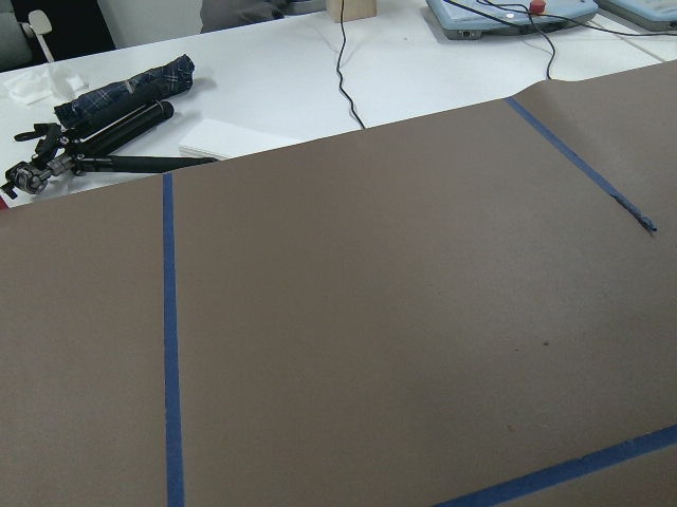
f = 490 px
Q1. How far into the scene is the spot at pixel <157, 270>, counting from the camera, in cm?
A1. 43.0 centimeters

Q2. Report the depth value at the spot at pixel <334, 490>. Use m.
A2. 0.289 meters

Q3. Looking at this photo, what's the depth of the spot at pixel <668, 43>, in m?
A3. 0.864 meters

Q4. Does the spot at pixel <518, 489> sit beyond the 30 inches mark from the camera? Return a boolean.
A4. False

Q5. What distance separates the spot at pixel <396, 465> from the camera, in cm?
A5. 29.7 centimeters

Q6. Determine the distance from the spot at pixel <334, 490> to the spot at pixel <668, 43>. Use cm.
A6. 96.8 centimeters

